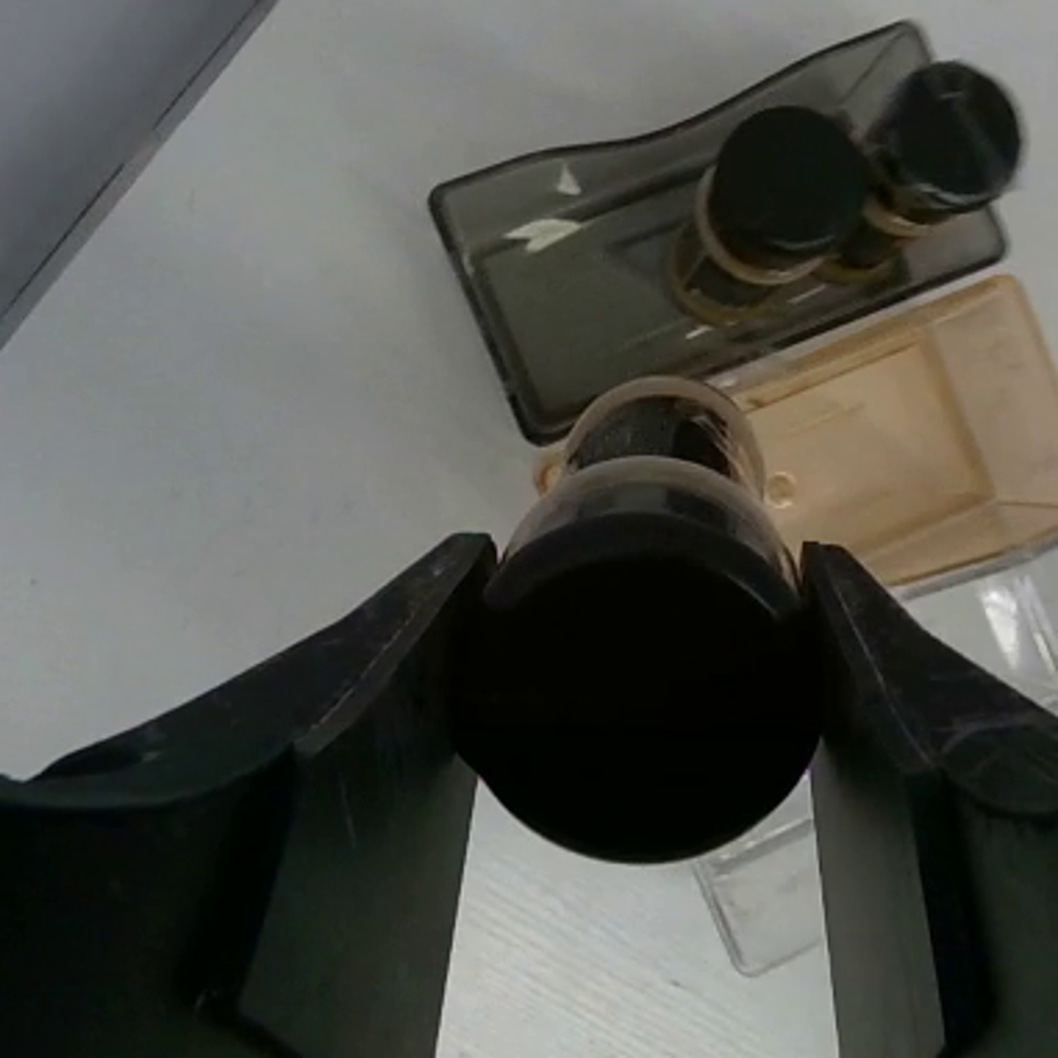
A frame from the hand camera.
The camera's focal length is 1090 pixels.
For the black cap at (x=640, y=709), is its width over 2 centimetres?
A. Yes
B. No
=> A
